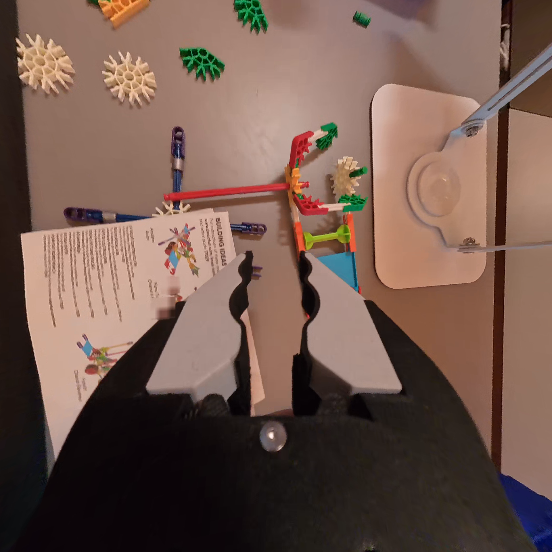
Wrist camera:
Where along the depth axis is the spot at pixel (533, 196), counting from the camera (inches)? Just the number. 12.8
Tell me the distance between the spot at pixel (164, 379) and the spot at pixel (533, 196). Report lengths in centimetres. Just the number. 49.3
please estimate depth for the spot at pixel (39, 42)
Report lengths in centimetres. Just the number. 17.2
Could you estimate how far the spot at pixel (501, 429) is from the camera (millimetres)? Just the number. 326
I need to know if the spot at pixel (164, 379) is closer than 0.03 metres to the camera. No.
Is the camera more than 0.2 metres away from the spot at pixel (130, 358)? No.
